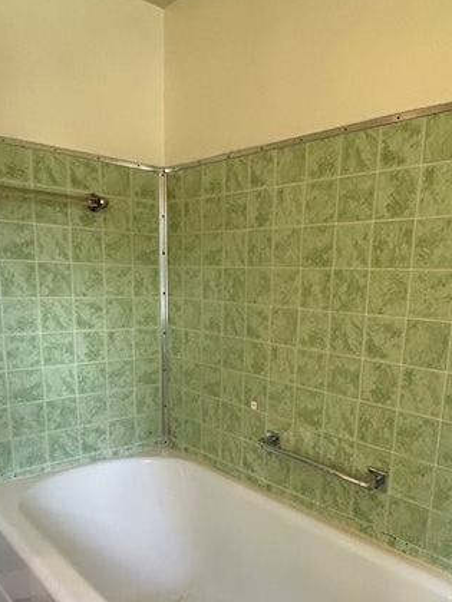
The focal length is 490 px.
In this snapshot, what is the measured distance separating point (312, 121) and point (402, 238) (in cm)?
48

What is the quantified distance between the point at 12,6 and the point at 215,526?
186 cm

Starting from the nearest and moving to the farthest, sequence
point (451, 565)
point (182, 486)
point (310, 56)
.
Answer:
point (451, 565), point (310, 56), point (182, 486)

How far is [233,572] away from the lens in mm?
1613

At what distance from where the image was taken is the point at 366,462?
1.37m

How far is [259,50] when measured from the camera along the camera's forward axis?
1.74 meters

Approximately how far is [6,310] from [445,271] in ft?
4.61

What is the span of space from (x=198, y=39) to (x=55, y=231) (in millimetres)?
867

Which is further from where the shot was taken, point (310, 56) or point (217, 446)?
point (217, 446)

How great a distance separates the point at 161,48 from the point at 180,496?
5.83ft

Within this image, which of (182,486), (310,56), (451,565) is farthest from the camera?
(182,486)

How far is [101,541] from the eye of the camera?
68.8 inches

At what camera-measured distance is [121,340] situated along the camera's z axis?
2028mm

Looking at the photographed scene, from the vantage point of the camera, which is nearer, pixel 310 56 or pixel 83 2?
pixel 310 56

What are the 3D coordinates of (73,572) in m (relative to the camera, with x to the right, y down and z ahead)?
(-0.38, 0.69, 1.15)

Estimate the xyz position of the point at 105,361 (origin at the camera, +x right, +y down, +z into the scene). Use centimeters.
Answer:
(-48, 26, 199)

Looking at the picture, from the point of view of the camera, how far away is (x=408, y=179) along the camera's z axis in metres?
1.30

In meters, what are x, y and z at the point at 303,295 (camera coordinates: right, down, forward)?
(0.25, 0.00, 1.56)

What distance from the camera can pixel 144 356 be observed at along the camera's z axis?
2.09 m

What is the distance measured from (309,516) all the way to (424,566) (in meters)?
0.38

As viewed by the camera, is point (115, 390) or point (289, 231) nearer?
point (289, 231)

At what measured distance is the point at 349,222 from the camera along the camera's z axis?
144 centimetres

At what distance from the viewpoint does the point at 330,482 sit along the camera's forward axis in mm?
1471
